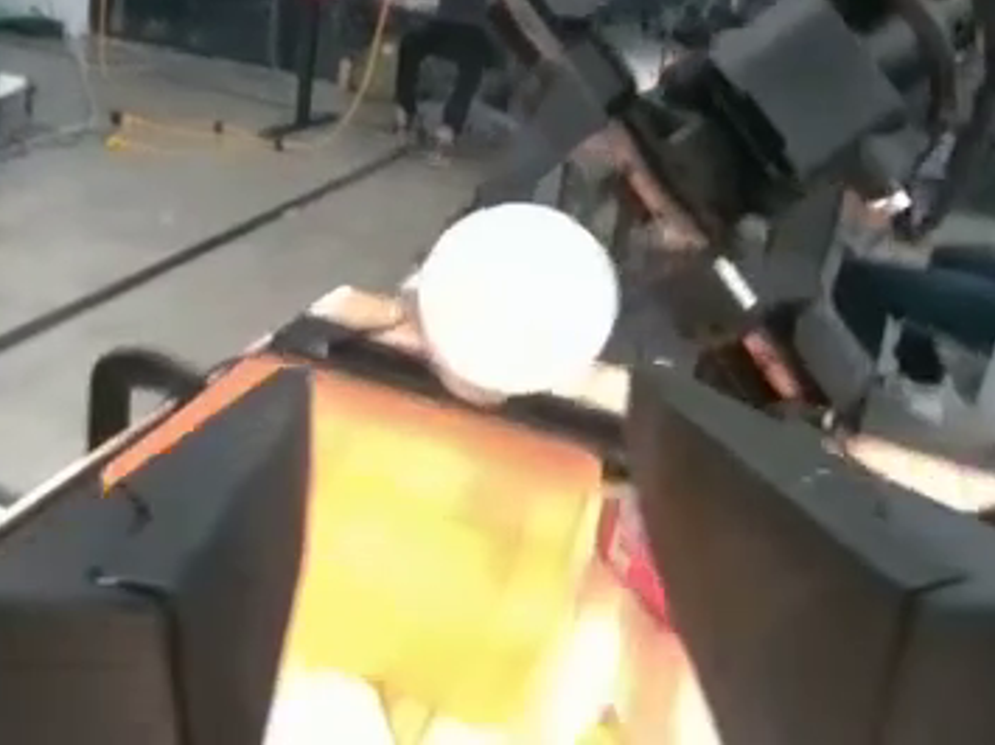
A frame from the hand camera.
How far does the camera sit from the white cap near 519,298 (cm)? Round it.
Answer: approximately 22 centimetres
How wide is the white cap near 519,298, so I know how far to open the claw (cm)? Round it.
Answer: approximately 5 centimetres
